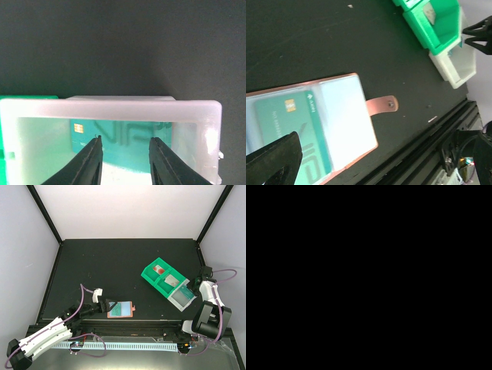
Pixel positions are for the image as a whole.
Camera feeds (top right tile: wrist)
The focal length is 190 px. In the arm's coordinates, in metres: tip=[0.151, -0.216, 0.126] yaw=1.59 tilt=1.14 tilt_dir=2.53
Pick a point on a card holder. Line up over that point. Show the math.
Card holder: at (348, 116)
Going straight down, the gripper lands at: (281, 147)
Gap right in the image ≈ 0.063 m
Gap up in the image ≈ 0.035 m
Image right, in the arm's axes = (cos(yaw), sin(yaw)) = (cos(1.59), sin(1.59)) = (-0.019, 1.000)
Image up, in the arm's axes = (-sin(yaw), cos(yaw)) = (-1.000, -0.019)
Move = gap right × image right + gap up × image up = 0.063 × (-0.019, 1.000) + 0.035 × (-1.000, -0.019) = (-0.036, 0.062) m
Goal = tip + move = (0.151, -0.216) + (-0.036, 0.062) = (0.115, -0.154) m
Distance to move = √((-0.036)² + 0.062²) = 0.072 m
Already lined up (within 0.02 m)? 0.072 ≥ 0.02, so no
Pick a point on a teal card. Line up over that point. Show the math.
Teal card: at (278, 117)
Going straight down, the gripper lands at: (281, 147)
Gap right in the image ≈ -0.013 m
Gap up in the image ≈ 0.022 m
Image right, in the arm's axes = (cos(yaw), sin(yaw)) = (cos(1.59), sin(1.59)) = (-0.019, 1.000)
Image up, in the arm's axes = (-sin(yaw), cos(yaw)) = (-1.000, -0.019)
Move = gap right × image right + gap up × image up = -0.013 × (-0.019, 1.000) + 0.022 × (-1.000, -0.019) = (-0.022, -0.013) m
Goal = tip + move = (0.151, -0.216) + (-0.022, -0.013) = (0.129, -0.229) m
Distance to move = √((-0.022)² + (-0.013)²) = 0.026 m
Already lined up (within 0.02 m)? 0.026 ≥ 0.02, so no
